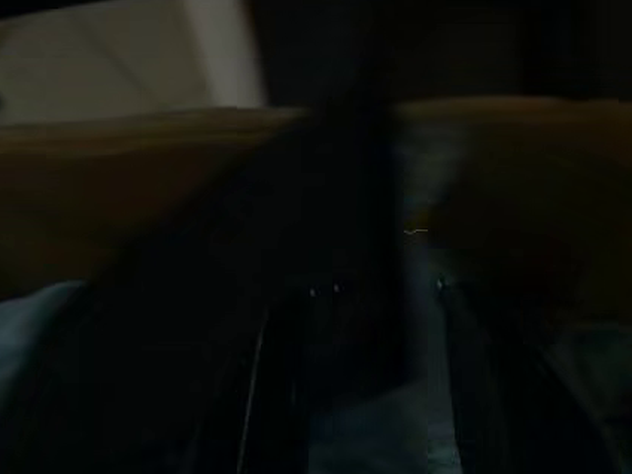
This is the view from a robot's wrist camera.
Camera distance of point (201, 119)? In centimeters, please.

25.9 cm

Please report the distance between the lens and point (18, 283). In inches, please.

13.2 in

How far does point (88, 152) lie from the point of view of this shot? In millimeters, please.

256 mm

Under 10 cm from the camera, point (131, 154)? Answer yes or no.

no

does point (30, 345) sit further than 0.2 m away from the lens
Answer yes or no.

yes

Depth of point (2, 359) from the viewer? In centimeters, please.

31.1 cm

